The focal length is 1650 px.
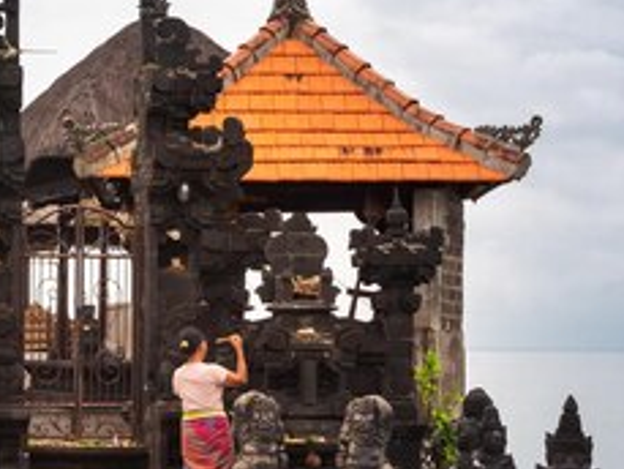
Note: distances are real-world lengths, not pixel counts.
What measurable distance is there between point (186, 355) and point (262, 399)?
1.41m

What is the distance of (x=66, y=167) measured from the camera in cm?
2837

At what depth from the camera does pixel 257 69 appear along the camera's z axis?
23680mm

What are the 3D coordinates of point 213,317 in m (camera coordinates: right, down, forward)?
(-1.02, 0.86, 17.09)

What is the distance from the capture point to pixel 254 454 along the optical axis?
44.8 ft

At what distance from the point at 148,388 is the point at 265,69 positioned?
7974 millimetres

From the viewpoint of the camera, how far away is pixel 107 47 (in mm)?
31445

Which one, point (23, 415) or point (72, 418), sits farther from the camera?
point (72, 418)

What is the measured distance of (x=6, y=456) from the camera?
1555 cm

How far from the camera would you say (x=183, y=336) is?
569 inches

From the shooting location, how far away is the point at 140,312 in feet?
57.3

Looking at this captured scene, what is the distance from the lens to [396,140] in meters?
22.4

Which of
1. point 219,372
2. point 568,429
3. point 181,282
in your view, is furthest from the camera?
point 181,282

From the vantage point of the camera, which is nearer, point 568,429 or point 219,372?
point 568,429

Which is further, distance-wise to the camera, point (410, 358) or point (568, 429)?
point (410, 358)

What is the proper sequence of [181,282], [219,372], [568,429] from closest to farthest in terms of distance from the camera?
[568,429], [219,372], [181,282]

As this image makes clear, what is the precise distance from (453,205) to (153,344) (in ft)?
23.4

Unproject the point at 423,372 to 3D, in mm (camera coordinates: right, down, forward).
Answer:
(1442, 1783, 21468)

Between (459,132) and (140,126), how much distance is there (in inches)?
236

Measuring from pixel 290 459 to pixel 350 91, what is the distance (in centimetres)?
961

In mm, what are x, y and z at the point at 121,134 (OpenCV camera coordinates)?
(-2492, -1299, 21586)

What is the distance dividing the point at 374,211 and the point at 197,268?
6015 millimetres

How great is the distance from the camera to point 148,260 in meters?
16.9
